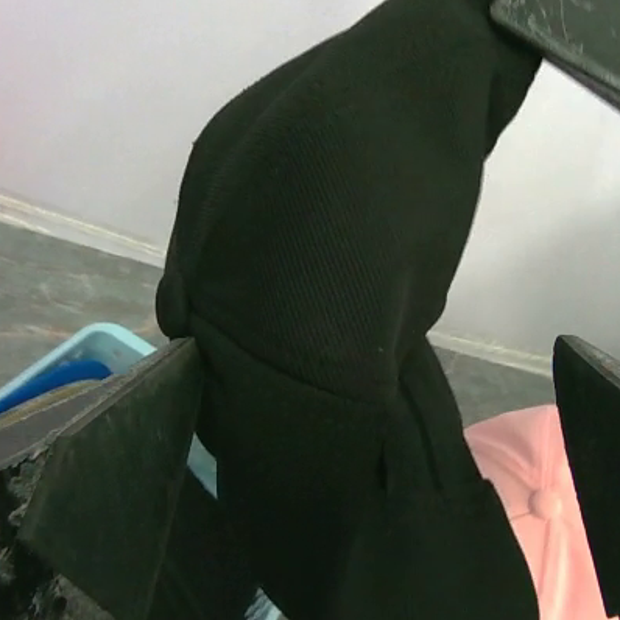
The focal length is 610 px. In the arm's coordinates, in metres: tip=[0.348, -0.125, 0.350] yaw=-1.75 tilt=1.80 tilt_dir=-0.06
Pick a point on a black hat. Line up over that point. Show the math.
Black hat: pixel (329, 290)
Spot straight below the gripper: (375, 351)
Error right in the image ≈ -0.018 m
Error up in the image ≈ -0.005 m (as if seen from straight overhead; perspective puts the point's pixel above the landing spot)
Image right, in the arm's axes = (cos(yaw), sin(yaw)) = (cos(-1.75), sin(-1.75)) = (-0.178, -0.984)
Image up, in the arm's axes = (-sin(yaw), cos(yaw)) = (0.984, -0.178)
Move = error right × image right + error up × image up = -0.018 × (-0.178, -0.984) + (-0.005) × (0.984, -0.178) = (-0.002, 0.019) m
Target = tip + move = (0.348, -0.125) + (-0.002, 0.019) = (0.346, -0.106) m
Distance to move = √((-0.002)² + 0.019²) = 0.019 m
Lined up already (within 0.02 m)? 0.019 < 0.02, so yes
